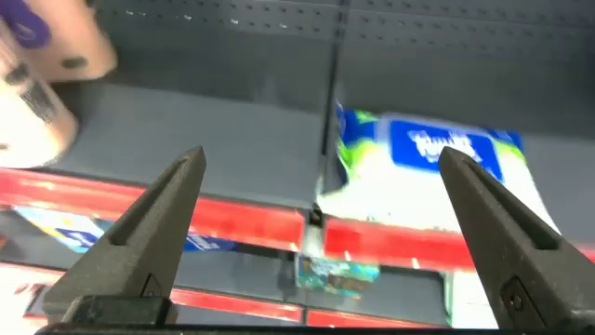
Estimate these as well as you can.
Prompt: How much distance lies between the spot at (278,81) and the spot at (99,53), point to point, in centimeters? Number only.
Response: 22.5

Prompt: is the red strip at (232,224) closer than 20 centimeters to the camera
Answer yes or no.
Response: no

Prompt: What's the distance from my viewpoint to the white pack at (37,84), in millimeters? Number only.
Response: 280

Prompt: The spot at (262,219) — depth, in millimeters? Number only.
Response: 292

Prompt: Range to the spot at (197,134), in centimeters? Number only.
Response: 34.1

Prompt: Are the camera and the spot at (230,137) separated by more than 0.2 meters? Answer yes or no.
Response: yes

